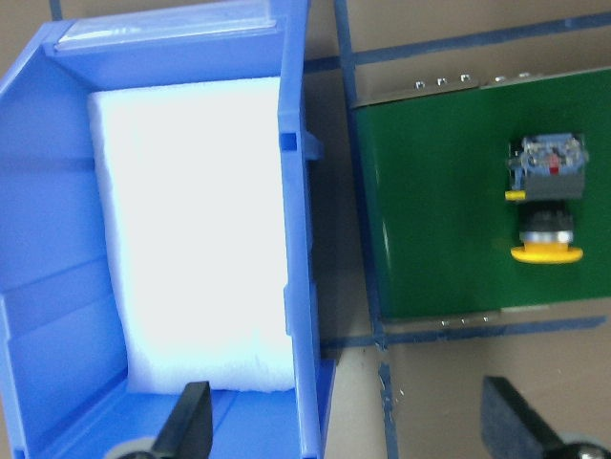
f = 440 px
Work out which of the spot at pixel <410, 137> and the spot at pixel <125, 229> is closer to the camera.
1. the spot at pixel <125, 229> 2. the spot at pixel <410, 137>
2.
Checking: how far is the spot at pixel <173, 329> from my camera right now?
1. 250 millimetres 2. 610 millimetres 3. 390 millimetres 4. 160 millimetres
3.
Quick one: depth of the spot at pixel <171, 115>?
1. 619 millimetres 2. 1047 millimetres 3. 366 millimetres
3.
